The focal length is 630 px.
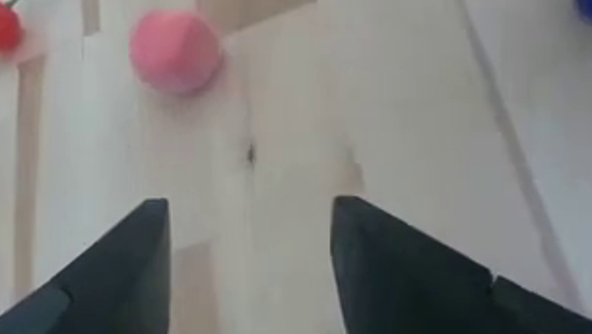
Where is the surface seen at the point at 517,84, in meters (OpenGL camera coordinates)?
(0.062, 0.024, -0.191)

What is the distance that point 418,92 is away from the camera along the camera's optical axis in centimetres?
20.0

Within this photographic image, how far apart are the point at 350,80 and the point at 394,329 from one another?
5.23 inches

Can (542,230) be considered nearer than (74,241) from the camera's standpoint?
Yes

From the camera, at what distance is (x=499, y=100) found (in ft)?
0.628

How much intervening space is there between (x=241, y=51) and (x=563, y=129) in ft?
0.345

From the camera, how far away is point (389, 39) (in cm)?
20.8

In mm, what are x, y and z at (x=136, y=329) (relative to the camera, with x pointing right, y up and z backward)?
(-19, -19, -73)

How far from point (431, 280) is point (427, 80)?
0.431 ft

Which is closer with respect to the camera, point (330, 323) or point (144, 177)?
point (330, 323)

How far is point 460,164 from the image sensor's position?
18.9cm

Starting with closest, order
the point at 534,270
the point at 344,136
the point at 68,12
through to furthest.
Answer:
the point at 534,270, the point at 344,136, the point at 68,12

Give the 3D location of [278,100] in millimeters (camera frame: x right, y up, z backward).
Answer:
(-7, 23, -214)

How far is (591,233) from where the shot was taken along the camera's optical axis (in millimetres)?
174

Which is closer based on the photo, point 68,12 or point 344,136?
point 344,136

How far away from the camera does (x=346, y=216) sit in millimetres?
100

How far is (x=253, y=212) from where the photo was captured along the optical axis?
0.204 meters

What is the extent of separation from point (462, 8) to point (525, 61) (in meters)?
0.026

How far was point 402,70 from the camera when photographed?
0.203 metres

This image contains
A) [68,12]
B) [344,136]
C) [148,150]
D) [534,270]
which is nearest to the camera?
[534,270]

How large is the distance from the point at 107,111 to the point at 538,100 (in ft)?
0.486

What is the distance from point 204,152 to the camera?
0.713 ft
